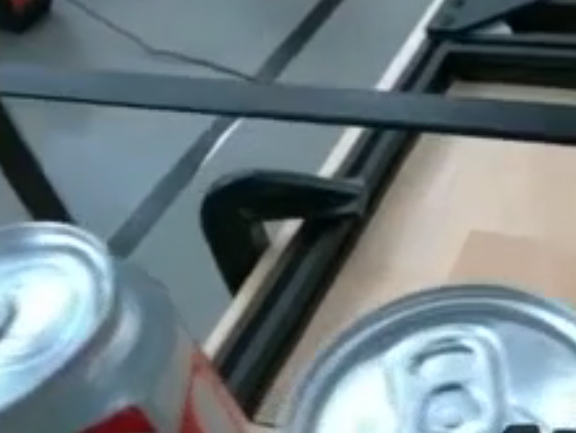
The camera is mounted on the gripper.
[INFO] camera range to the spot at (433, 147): 44.7 centimetres
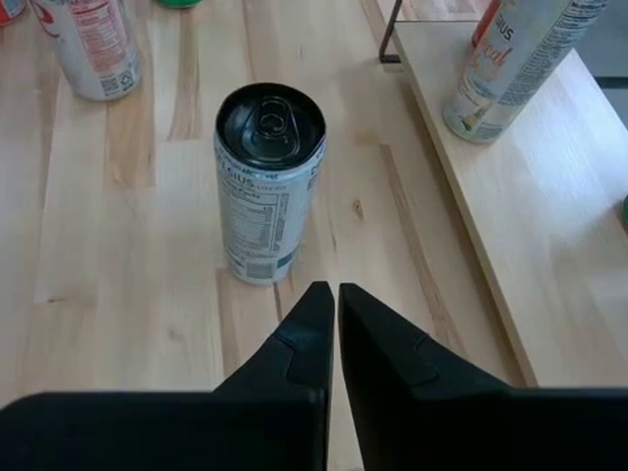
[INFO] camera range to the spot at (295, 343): 7.2 centimetres
